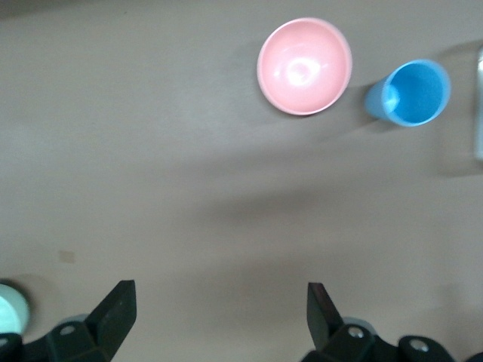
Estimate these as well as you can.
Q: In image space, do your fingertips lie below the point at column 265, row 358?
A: No.
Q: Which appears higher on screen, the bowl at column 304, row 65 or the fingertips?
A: The bowl at column 304, row 65.
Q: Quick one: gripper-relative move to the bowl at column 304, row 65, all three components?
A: 11.2 centimetres to the right / 21.0 centimetres up / 32.8 centimetres forward.
